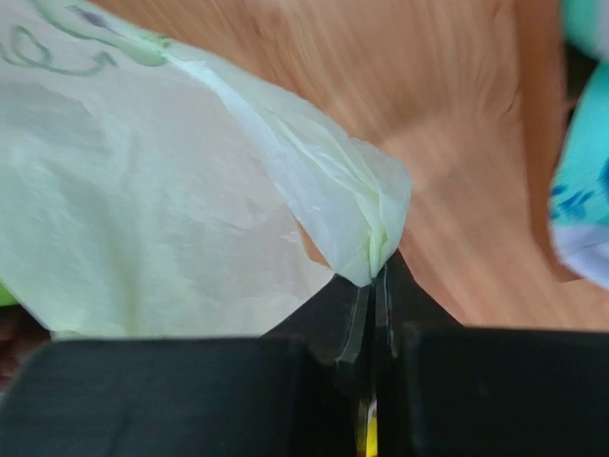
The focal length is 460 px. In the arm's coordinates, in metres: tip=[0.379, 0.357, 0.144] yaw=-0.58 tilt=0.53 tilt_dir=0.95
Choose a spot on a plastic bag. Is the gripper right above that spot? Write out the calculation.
Plastic bag: pixel (130, 167)
Going straight down, the gripper lands at: (369, 159)
Gap right in the image ≈ -0.104 m
Gap up in the image ≈ 0.013 m
Image right, in the arm's axes = (cos(yaw), sin(yaw)) = (cos(-0.58), sin(-0.58)) = (0.836, -0.548)
Image up, in the arm's axes = (-sin(yaw), cos(yaw)) = (0.548, 0.836)
Move = gap right × image right + gap up × image up = -0.104 × (0.836, -0.548) + 0.013 × (0.548, 0.836) = (-0.080, 0.068) m
Goal = tip + move = (0.379, 0.357) + (-0.080, 0.068) = (0.299, 0.425) m
Distance to move = √((-0.080)² + 0.068²) = 0.105 m
Lined up (within 0.02 m)? 0.105 ≥ 0.02, so no
